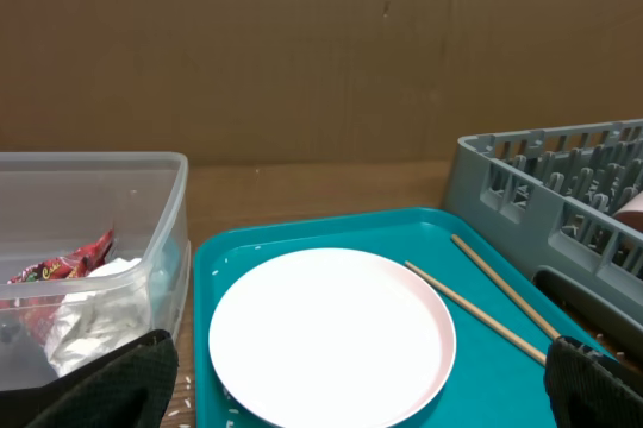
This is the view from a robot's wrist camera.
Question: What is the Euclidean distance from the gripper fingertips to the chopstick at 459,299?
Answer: approximately 28.2cm

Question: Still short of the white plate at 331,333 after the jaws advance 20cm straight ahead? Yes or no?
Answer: no

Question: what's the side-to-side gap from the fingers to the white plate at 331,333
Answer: left: 2.5cm

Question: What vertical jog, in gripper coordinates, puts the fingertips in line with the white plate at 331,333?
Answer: down: 15.2cm

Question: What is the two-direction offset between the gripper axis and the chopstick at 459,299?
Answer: right: 8.9cm and down: 15.6cm

